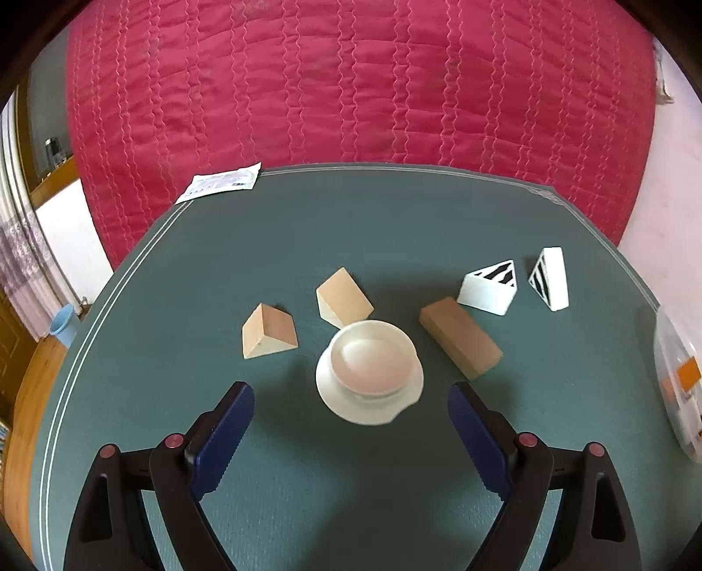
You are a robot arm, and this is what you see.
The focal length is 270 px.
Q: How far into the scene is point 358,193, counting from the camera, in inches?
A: 13.9
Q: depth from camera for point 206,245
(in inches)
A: 10.8
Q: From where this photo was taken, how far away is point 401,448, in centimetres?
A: 13.5
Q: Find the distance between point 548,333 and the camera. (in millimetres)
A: 187
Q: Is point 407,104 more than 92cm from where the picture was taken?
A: No.
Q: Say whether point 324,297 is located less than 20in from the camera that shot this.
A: Yes.
